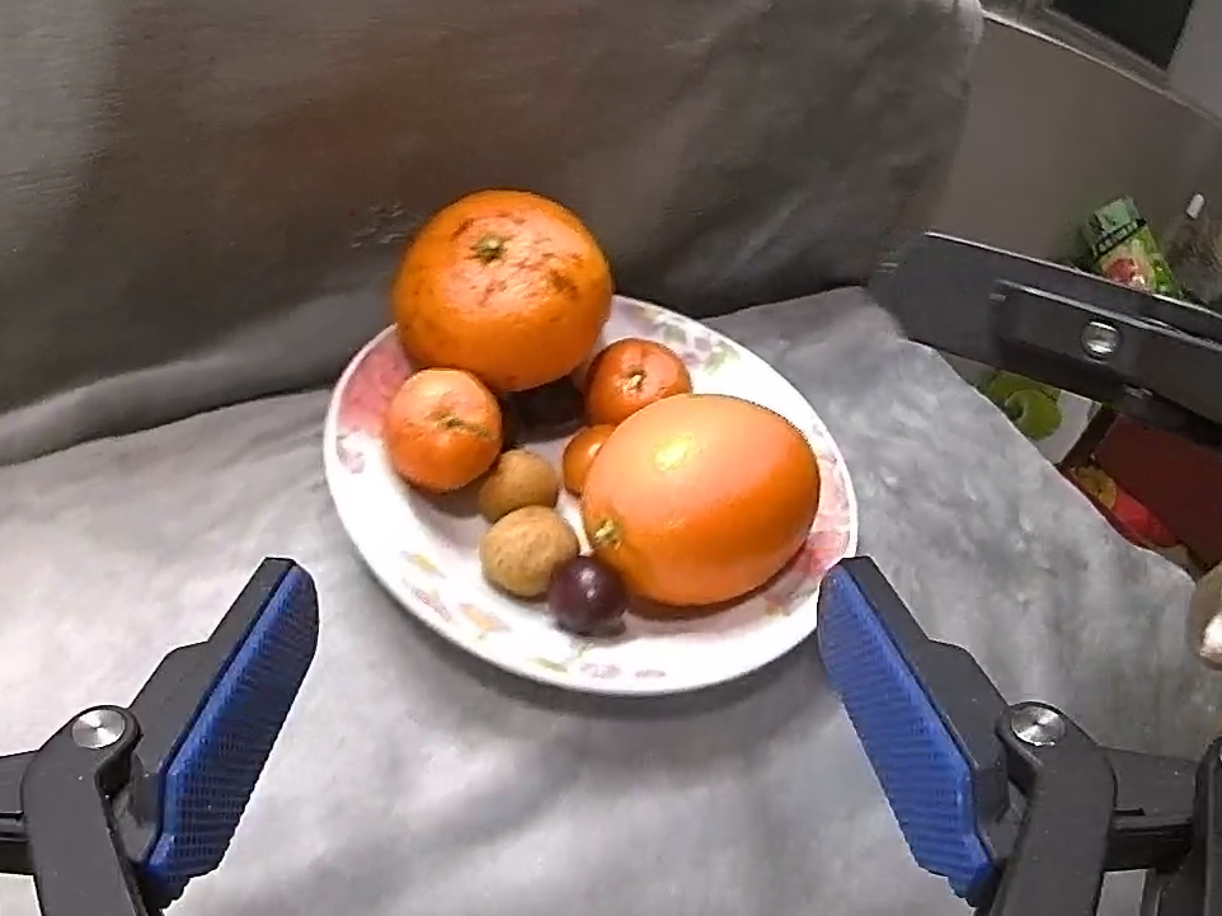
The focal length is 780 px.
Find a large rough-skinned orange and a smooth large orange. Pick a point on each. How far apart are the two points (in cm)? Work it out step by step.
Large rough-skinned orange: at (503, 290), depth ≈ 24.2 cm
Smooth large orange: at (700, 499), depth ≈ 20.7 cm
Difference in the image plane ≈ 8.2 cm
Depth difference = 24.2 - 20.7 = 3.5 cm
Straight-line distance = sqrt(difference in the image plane^2 + depth difference^2) = sqrt(8.2^2 + 3.5^2) = 8.9 cm
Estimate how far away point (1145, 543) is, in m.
0.612
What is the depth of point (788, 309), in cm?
40.5
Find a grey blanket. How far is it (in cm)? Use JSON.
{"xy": [74, 125], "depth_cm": 17.9}
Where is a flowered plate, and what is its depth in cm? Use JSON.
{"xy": [648, 665], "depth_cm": 19.9}
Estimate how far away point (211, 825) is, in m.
0.071
